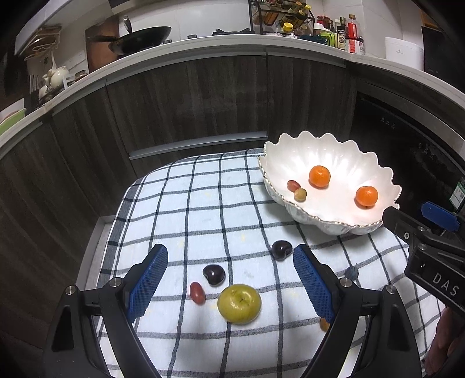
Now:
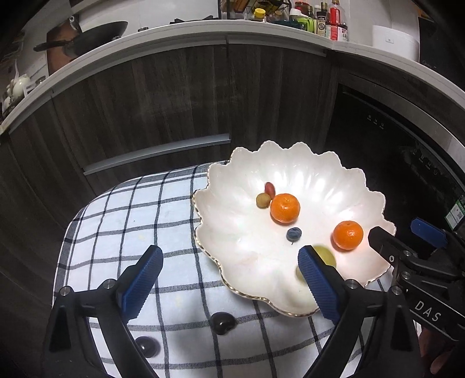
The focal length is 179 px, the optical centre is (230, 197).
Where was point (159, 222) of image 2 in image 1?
[222, 184]
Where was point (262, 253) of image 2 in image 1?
[306, 204]
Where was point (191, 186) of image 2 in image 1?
[246, 162]
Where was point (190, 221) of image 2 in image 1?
[248, 184]
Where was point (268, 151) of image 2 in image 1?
[305, 138]
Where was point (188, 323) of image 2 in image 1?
[252, 253]
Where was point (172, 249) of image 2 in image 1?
[236, 201]
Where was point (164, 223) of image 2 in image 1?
[226, 184]
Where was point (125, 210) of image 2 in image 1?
[189, 177]
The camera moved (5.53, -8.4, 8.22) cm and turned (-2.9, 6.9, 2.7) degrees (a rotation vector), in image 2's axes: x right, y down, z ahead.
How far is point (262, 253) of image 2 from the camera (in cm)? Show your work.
In image 1: (306, 204)
Lens distortion: too large to triangulate
Depth by eye ≈ 23.1 cm
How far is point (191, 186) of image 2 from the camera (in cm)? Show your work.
In image 1: (246, 162)
Lens distortion: small
With the camera's turn undone = (246, 162) rotated by (2.9, -6.9, -2.7) degrees = (223, 152)
Disparity in y = 152 − 186 = -34 px
Pixels from centre = 152 − 197 = -45 px
Depth = (focal length × move down − pixels from centre × move ahead) ÷ disparity = (179 × (-8.4) − (-45) × 8.22) ÷ (-34) = (-1503.6 − (-369.9)) ÷ (-34) = -1133.7 ÷ (-34) = 33.3 cm
